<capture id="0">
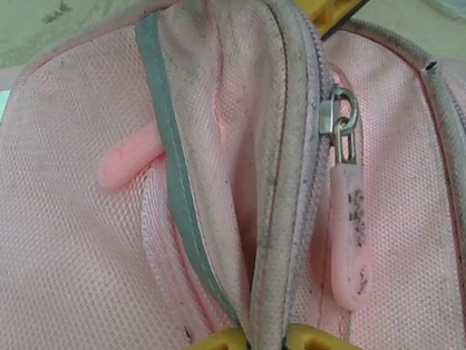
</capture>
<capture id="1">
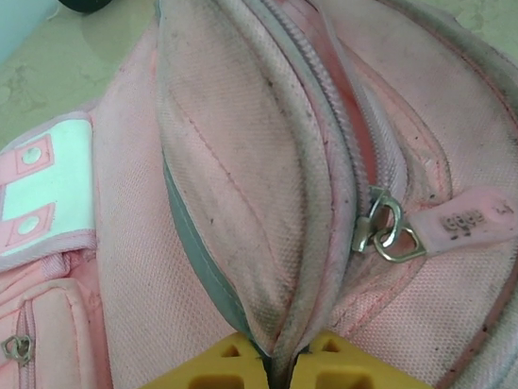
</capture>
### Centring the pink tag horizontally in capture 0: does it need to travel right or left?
left

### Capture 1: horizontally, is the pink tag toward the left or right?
right

